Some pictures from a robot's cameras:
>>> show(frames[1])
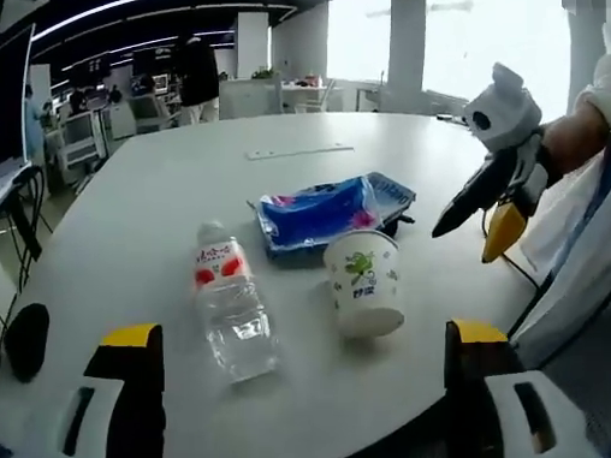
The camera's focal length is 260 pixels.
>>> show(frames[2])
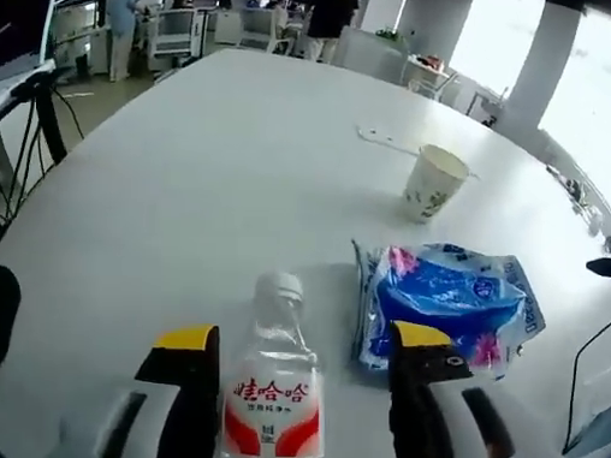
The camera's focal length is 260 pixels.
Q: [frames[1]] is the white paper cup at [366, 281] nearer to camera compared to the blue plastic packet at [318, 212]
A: Yes
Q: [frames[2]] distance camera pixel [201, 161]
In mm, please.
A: ~286 millimeters
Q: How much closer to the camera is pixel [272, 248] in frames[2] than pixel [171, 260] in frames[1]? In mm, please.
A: 56 millimeters
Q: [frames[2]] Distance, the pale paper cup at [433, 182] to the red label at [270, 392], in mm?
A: ~249 millimeters
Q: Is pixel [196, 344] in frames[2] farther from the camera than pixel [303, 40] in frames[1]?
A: No
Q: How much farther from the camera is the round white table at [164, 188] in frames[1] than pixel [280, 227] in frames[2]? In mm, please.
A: 204 millimeters
